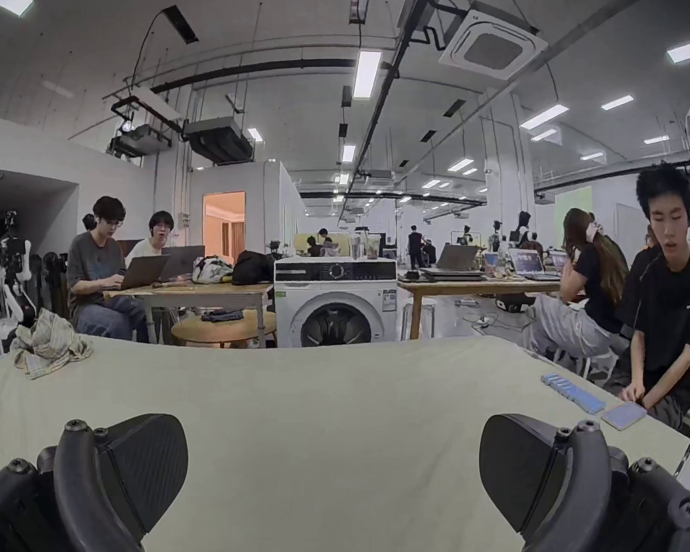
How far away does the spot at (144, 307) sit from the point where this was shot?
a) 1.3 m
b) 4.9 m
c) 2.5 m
a)
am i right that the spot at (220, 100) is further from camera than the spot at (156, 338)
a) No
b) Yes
b)
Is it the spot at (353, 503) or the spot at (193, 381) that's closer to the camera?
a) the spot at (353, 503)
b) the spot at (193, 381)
a)
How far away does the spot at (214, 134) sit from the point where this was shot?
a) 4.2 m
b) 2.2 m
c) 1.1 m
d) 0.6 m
a)
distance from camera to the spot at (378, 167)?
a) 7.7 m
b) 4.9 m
a)
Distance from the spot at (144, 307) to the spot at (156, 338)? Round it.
0.2 m
